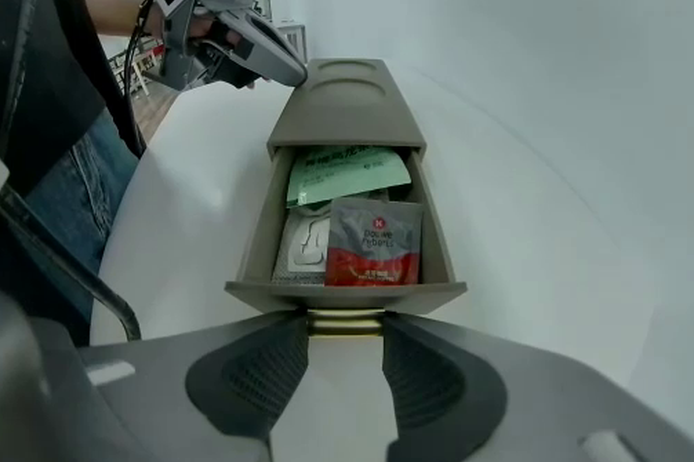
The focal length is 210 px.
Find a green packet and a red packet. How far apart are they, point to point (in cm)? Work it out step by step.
Green packet: pixel (342, 174), depth ≈ 14.5 cm
Red packet: pixel (374, 246), depth ≈ 13.1 cm
Offset in the image plane ≈ 5.3 cm
Depth offset = 14.5 − 13.1 = 1.4 cm
Straight-line distance = √(offset in the image plane² + depth offset²) = √(5.3² + 1.4²) = 5.5 cm
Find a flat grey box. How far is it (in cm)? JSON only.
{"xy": [348, 105], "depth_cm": 18.0}
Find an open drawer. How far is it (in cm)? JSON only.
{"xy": [342, 291], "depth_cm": 9.9}
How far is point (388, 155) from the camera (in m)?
0.152
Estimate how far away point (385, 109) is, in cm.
17.8
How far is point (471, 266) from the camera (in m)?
0.161
